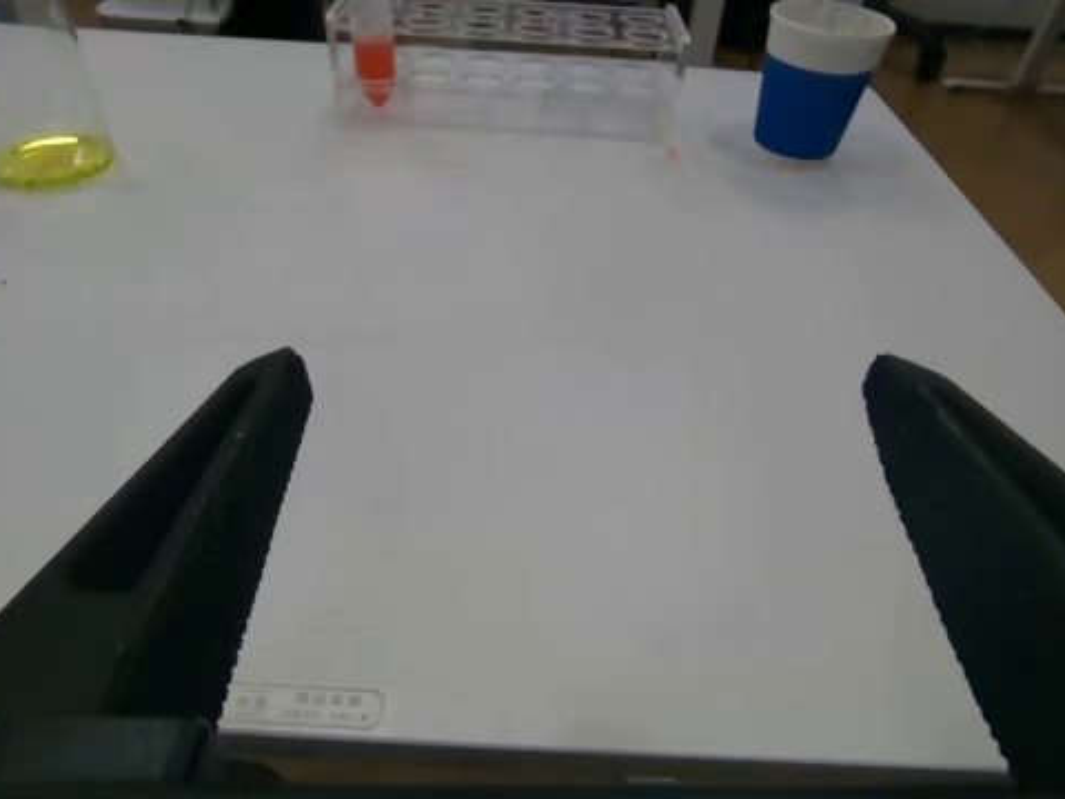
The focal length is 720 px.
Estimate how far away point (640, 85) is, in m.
0.535
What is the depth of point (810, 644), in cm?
24.3
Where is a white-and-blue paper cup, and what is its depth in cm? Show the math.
Location: (828, 41)
Endpoints: (764, 74), (863, 87)
Span in pixels = √((863 - 764)² + (87 - 74)²) = 100 px
Real span ≈ 6.3 cm
Distance = focal length × real span / span in pixels = 720 × 6.3 / 100 = 45.4 cm
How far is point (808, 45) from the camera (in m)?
0.440
